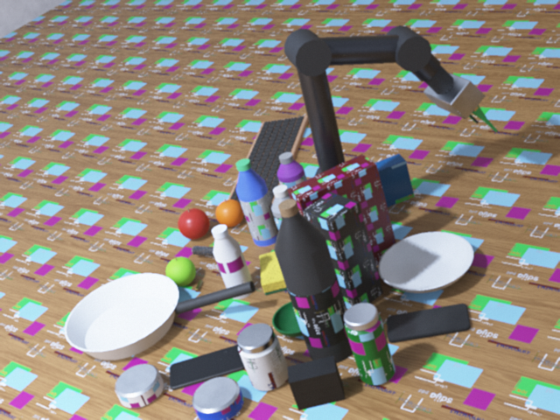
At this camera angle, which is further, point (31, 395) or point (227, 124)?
point (227, 124)

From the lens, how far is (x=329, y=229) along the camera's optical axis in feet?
5.339

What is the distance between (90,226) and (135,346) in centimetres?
59.6

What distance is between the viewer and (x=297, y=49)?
1.678m

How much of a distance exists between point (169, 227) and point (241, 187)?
314mm

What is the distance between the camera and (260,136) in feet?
7.913

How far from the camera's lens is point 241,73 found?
9.354ft

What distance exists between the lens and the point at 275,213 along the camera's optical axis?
6.301ft

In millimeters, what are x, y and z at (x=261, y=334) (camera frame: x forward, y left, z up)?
(1573, 32, -212)

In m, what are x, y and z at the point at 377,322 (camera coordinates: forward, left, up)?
(1.489, -0.157, -0.181)

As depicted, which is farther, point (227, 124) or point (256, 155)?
point (227, 124)

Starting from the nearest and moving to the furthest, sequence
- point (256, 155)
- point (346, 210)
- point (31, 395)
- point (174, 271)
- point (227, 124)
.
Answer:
1. point (346, 210)
2. point (31, 395)
3. point (174, 271)
4. point (256, 155)
5. point (227, 124)

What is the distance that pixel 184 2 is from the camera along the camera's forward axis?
3633 mm

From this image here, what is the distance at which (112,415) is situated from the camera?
1.663 metres

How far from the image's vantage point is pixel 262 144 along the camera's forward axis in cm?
236.5

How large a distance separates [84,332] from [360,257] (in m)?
0.609

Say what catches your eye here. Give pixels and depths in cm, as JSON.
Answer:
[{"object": "jar", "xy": [369, 344], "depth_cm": 148.9}, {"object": "bowl", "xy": [426, 262], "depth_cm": 178.3}]

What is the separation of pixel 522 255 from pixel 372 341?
406mm
